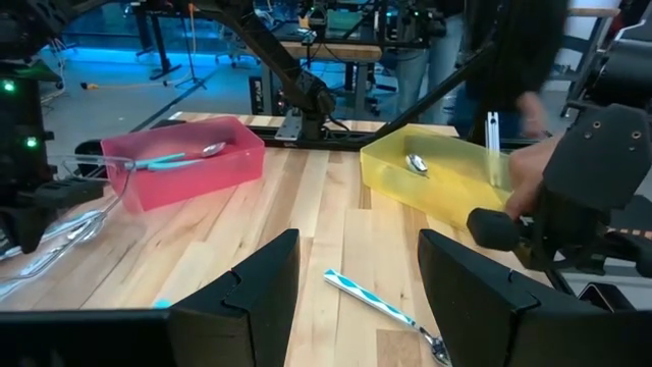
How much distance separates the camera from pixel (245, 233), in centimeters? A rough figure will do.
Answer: 49 cm.
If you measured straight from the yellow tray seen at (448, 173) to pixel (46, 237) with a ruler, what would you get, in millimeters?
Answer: 675 mm.
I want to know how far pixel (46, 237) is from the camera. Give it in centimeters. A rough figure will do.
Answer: 47 cm.
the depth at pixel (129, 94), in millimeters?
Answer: 3505 mm.
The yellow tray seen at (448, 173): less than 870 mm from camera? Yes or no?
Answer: Yes.
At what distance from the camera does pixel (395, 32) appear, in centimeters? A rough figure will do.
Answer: 196 cm.
